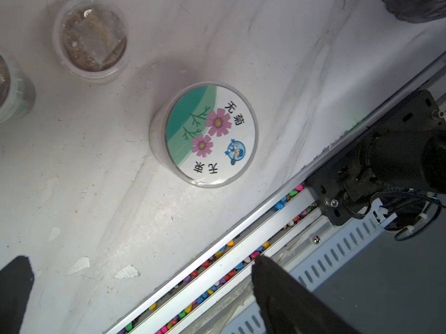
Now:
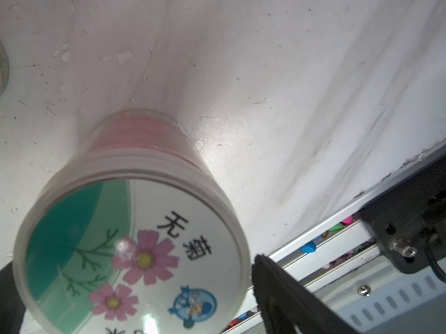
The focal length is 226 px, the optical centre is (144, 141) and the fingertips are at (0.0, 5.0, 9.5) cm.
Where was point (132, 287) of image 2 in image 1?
[211, 137]
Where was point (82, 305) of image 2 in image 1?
[188, 146]
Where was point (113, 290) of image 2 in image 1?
[203, 138]
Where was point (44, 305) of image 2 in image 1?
[171, 144]
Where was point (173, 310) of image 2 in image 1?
[227, 152]
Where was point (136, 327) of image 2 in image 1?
[210, 162]
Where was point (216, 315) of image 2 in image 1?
[245, 157]
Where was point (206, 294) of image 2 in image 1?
[241, 144]
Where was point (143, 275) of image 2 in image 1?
[216, 131]
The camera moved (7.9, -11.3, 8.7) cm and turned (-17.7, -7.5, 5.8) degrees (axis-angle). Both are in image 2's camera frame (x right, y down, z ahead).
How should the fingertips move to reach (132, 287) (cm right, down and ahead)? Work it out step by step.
Same point in image 1: (211, 137)
Lens distortion: small
With the camera's turn undone = (211, 137) rotated by (17.7, 7.5, -5.8) degrees = (246, 53)
Parallax in y = 53 − 287 = -234 px
Pixels from centre = 53 − 141 = -88 px
Depth = (focal length × move down − pixels from centre × move ahead) ÷ parallax = (226 × (-11.3) − (-88) × 8.7) ÷ (-234) = (-2553.8 − (-765.6)) ÷ (-234) = -1788.2 ÷ (-234) = 7.6 cm
Right of the camera ≈ -0.4 cm
Down from the camera ≈ 4.6 cm
From the fingertips = (right, down, depth) − fingertips = (-0.4, 4.6, 7.6) − (0.0, 5.0, 9.5) = (-0.4, -0.4, -1.9) cm
Is that point where the fingertips would close? maybe
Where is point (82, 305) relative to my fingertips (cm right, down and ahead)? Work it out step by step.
Same point in image 1: (188, 146)
Lens distortion: small
With the camera's turn undone = (188, 146) rotated by (17.7, 7.5, -5.8) degrees = (219, 67)
Parallax in y = 67 − 305 = -238 px
Pixels from centre = 67 − 141 = -74 px
Depth = (focal length × move down − pixels from centre × move ahead) ÷ parallax = (226 × (-11.3) − (-74) × 8.7) ÷ (-238) = (-2553.8 − (-643.8)) ÷ (-238) = -1910 ÷ (-238) = 8.0 cm
Right of the camera ≈ -2.2 cm
Down from the camera ≈ 5.5 cm
From the fingertips = (right, down, depth) − fingertips = (-2.2, 5.5, 8.0) − (0.0, 5.0, 9.5) = (-2.2, 0.5, -1.5) cm
Is that point where the fingertips would close? maybe
